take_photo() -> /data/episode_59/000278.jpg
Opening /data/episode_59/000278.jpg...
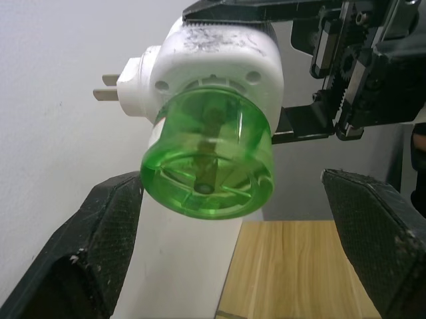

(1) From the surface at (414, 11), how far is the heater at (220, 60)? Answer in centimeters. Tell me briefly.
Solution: Somewhere around 7.3 cm.
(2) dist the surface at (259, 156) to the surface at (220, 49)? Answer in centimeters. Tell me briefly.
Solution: Estimated: 4.0 cm.
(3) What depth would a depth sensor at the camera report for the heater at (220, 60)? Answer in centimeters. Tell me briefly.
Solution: Close to 9.0 cm.
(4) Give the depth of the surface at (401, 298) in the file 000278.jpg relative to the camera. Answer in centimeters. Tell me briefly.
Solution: It's roughly 6.2 cm from the lens.
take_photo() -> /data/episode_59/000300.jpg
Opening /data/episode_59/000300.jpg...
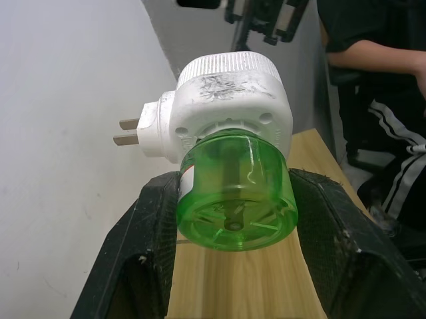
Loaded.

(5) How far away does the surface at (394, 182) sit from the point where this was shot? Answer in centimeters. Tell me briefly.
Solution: I'd estimate 78.4 cm.
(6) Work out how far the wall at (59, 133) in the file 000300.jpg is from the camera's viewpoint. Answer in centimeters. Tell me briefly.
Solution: I'd estimate 29.3 cm.
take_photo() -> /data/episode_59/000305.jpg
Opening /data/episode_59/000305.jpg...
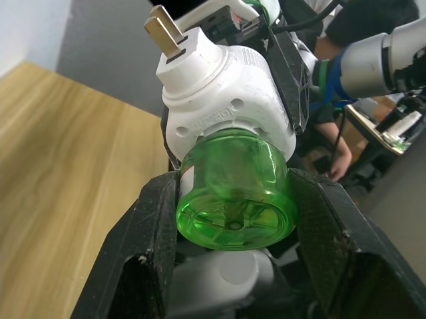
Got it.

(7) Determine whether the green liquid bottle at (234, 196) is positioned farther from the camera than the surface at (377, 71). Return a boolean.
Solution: false
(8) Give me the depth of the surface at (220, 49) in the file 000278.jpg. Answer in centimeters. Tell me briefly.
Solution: 9.0 cm from the camera.
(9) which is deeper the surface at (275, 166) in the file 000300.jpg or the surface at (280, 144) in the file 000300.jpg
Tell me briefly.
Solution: Probably the surface at (280, 144) in the file 000300.jpg.
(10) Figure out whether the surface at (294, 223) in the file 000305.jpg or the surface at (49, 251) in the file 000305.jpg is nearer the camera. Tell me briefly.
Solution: That's the surface at (294, 223) in the file 000305.jpg.
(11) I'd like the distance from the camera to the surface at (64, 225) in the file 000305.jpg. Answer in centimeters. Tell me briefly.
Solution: Roughly 30.8 cm from the viewpoint.
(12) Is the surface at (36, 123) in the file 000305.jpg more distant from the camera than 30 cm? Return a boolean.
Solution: true
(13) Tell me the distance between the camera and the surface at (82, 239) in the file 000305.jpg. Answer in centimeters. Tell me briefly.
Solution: 30.7 cm from the camera.
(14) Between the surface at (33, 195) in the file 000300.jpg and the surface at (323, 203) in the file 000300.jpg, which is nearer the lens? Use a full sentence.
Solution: It looks like the surface at (323, 203) in the file 000300.jpg is nearer.
